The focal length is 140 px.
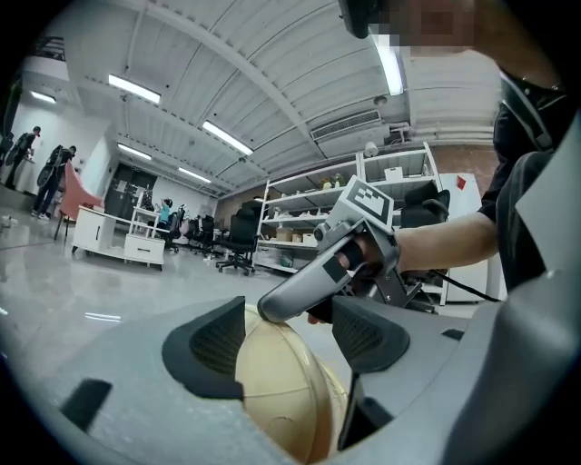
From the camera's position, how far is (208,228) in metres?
3.619

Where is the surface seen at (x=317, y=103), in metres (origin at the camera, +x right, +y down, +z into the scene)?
(0.479, -2.206, 1.875)

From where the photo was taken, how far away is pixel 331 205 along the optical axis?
8.551 feet

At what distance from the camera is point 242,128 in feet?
8.448

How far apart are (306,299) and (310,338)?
0.725m

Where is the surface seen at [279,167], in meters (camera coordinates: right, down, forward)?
(-0.333, -1.914, 3.997)

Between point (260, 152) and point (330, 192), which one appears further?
point (260, 152)

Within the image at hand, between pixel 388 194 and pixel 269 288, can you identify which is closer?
pixel 269 288

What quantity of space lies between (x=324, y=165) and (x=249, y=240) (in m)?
2.411

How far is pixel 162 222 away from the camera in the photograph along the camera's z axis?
101.40 inches

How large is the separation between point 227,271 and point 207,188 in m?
4.774

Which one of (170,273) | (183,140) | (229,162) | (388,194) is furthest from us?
(229,162)

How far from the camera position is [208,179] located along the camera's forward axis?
446.0cm

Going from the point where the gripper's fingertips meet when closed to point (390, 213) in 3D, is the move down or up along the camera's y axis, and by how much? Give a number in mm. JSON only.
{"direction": "up", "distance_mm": 71}

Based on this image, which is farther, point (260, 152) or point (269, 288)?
point (260, 152)

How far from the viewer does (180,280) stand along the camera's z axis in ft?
3.405

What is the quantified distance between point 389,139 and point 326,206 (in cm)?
185.4

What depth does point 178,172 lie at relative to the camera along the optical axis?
163.48 inches

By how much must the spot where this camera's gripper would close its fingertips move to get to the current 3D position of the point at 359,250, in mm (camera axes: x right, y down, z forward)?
(64, -32, 21)

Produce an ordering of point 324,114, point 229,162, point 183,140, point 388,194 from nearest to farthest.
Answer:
point 388,194 < point 324,114 < point 183,140 < point 229,162

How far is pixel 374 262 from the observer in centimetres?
12.5

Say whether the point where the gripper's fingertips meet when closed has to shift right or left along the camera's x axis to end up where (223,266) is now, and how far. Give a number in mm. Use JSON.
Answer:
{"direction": "left", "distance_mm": 983}

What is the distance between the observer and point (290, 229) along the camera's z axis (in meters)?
2.440

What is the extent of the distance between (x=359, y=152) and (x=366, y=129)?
1.841 ft

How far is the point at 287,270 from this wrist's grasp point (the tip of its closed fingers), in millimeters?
2157

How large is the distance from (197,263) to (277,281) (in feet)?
4.791

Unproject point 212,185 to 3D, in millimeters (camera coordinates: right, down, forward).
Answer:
(-3237, -1844, 5168)
